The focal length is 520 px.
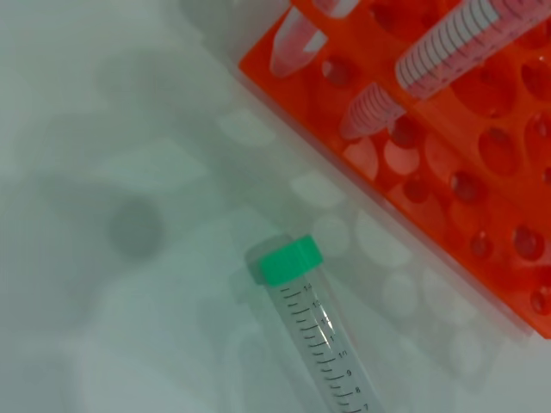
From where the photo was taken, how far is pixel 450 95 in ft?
0.537

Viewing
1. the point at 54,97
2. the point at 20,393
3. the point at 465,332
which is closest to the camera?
the point at 20,393

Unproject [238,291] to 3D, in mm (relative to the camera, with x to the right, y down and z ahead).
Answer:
(-11, 29, 183)

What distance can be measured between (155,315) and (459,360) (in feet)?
0.396

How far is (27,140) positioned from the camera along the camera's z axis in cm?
17.0

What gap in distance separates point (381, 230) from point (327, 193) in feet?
0.089

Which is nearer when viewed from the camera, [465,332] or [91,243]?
[91,243]

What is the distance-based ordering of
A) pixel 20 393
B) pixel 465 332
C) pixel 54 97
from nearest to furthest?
pixel 20 393 < pixel 54 97 < pixel 465 332

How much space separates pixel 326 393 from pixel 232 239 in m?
0.062

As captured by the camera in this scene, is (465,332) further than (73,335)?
Yes

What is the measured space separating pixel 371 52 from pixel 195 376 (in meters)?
0.116

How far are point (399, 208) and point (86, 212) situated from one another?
0.115 m

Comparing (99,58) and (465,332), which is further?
(465,332)

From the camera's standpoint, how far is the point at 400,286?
0.679 ft

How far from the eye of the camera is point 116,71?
186 millimetres

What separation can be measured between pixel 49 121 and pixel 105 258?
1.92 inches

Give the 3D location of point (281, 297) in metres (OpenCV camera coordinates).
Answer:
(0.004, 0.031, 0.181)

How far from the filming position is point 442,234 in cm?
20.8

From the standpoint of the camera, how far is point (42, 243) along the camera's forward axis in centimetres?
16.4

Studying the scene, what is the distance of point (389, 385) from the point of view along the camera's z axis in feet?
0.642

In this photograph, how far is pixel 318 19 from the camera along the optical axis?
0.506ft

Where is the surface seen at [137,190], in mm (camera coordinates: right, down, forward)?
(-45, -6, 178)

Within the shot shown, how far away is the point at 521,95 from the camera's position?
17.5cm
